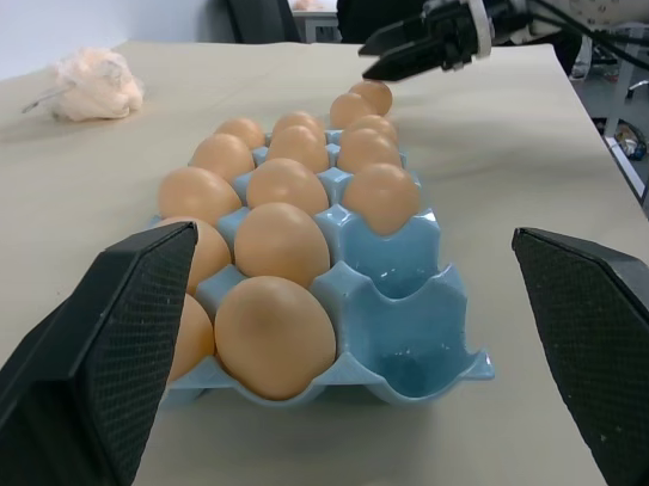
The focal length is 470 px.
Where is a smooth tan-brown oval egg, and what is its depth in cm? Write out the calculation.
Position in the image: (273, 331)
Endpoints: (231, 290), (311, 378)
Size in the image = √((311 - 231)² + (378 - 290)²) = 119 px
True size ≈ 3.4 cm
Distance = focal length × true size / size in the image = 470 × 3.4 / 119 = 13.4 cm
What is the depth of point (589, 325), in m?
0.07
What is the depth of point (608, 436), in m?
0.07
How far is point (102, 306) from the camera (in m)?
0.06
